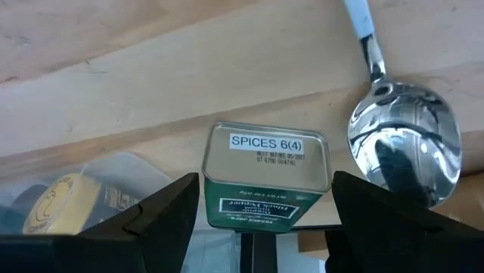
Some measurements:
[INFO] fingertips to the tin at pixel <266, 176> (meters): 0.003
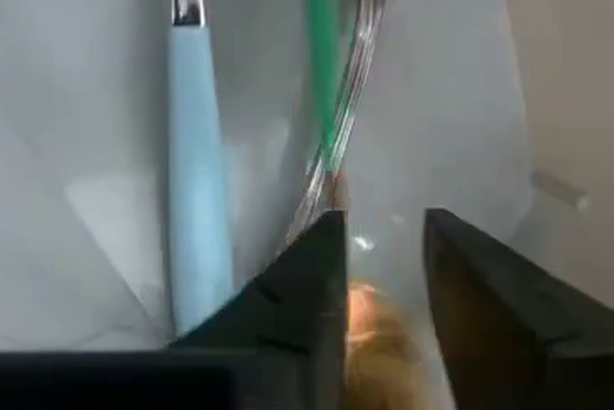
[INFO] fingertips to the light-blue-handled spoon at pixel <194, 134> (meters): 0.052
